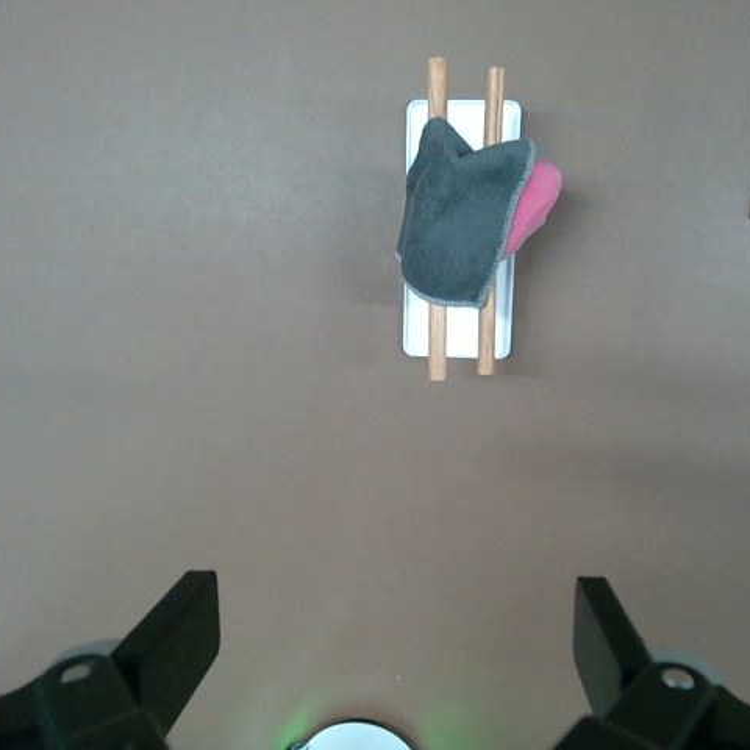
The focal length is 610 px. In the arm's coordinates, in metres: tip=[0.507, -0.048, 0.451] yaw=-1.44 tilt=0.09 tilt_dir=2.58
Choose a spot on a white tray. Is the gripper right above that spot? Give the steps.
White tray: at (458, 330)
Where the gripper would land: (451, 372)
Gap right in the picture ≈ 0.008 m
Gap up in the picture ≈ 0.044 m
Picture right, in the arm's axes = (cos(yaw), sin(yaw)) = (cos(-1.44), sin(-1.44)) = (0.130, -0.991)
Picture up, in the arm's axes = (-sin(yaw), cos(yaw)) = (0.991, 0.130)
Move = gap right × picture right + gap up × picture up = 0.008 × (0.130, -0.991) + 0.044 × (0.991, 0.130) = (0.045, -0.002) m
New position = tip + move = (0.507, -0.048) + (0.045, -0.002) = (0.552, -0.050) m
Length of the move = √(0.045² + (-0.002)²) = 0.045 m
Lined up (within 0.02 m)? 0.045 ≥ 0.02, so no
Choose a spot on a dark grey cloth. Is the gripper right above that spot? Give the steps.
Dark grey cloth: at (463, 211)
Where the gripper would land: (451, 372)
Gap right in the picture ≈ 0.015 m
Gap up in the picture ≈ 0.141 m
Picture right, in the arm's axes = (cos(yaw), sin(yaw)) = (cos(-1.44), sin(-1.44)) = (0.130, -0.991)
Picture up, in the arm's axes = (-sin(yaw), cos(yaw)) = (0.991, 0.130)
Move = gap right × picture right + gap up × picture up = 0.015 × (0.130, -0.991) + 0.141 × (0.991, 0.130) = (0.142, 0.003) m
New position = tip + move = (0.507, -0.048) + (0.142, 0.003) = (0.649, -0.045) m
Length of the move = √(0.142² + 0.003²) = 0.142 m
Lined up (within 0.02 m)? 0.142 ≥ 0.02, so no
